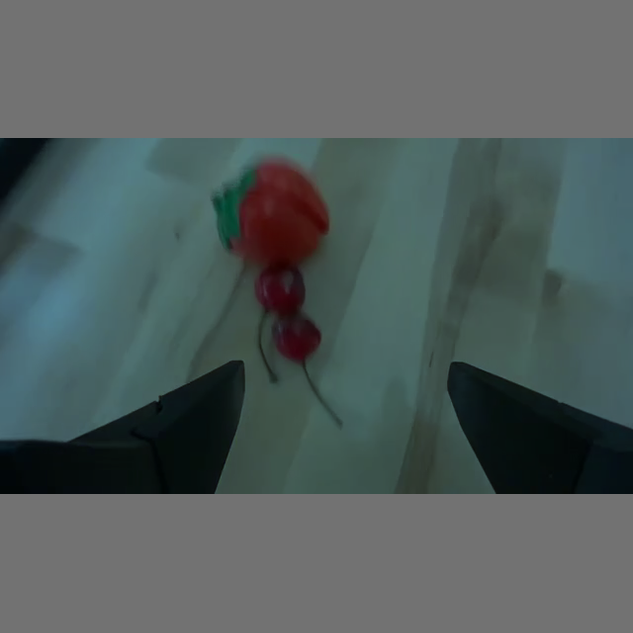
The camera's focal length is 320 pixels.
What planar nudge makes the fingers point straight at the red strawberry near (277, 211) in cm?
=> left 2.7 cm, up 5.2 cm
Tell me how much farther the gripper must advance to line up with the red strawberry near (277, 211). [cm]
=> 3.7 cm
